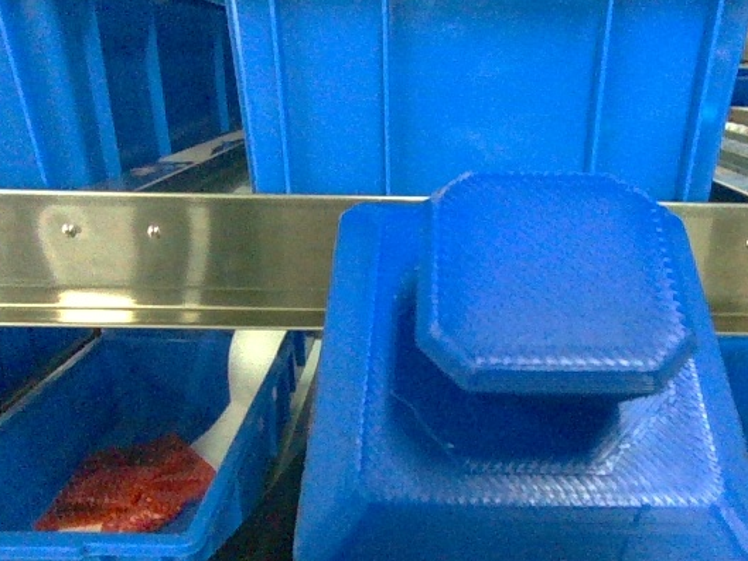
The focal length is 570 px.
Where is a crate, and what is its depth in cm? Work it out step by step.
Pixel: (405, 65)
Edges: (236, 66), (734, 73)
Size in the image = √((734 - 236)² + (73 - 66)²) = 498 px
Physical size ≈ 31.0 cm
Depth = focal length × physical size / size in the image = 570 × 31.0 / 498 = 35.5 cm
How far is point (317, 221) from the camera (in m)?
0.341
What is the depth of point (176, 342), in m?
1.005
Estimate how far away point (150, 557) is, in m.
0.581
